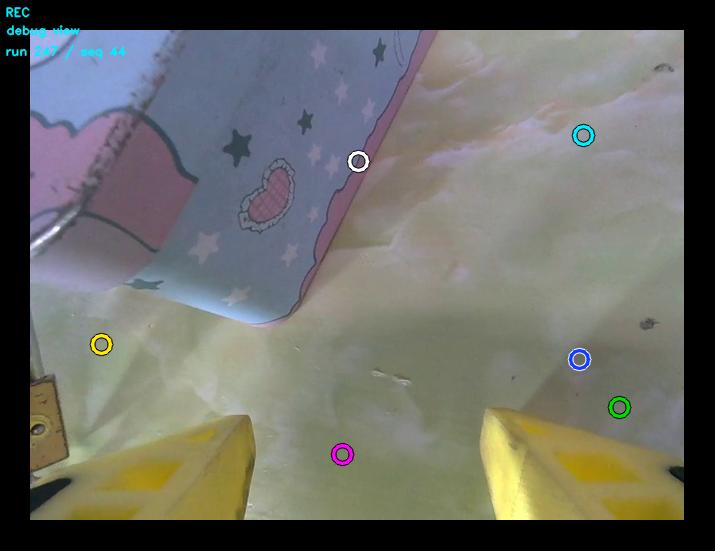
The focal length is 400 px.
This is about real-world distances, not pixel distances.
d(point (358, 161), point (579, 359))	79 millimetres
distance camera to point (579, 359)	96 millimetres
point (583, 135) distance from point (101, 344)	167 millimetres
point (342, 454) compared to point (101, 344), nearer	point (342, 454)
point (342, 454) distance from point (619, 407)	68 millimetres
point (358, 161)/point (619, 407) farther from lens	point (358, 161)
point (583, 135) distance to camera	110 millimetres
